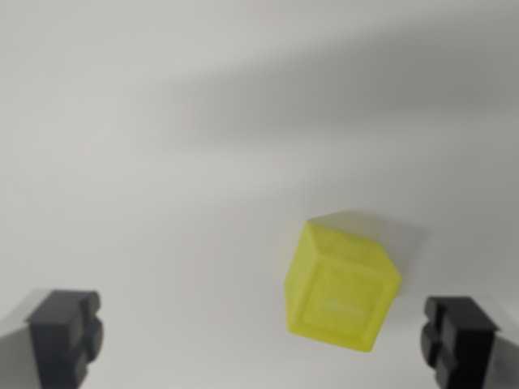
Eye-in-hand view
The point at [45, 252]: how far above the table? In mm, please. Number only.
0

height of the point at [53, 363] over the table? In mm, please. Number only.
197

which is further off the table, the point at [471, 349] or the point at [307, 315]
point at [471, 349]

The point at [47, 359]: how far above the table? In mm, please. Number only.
197

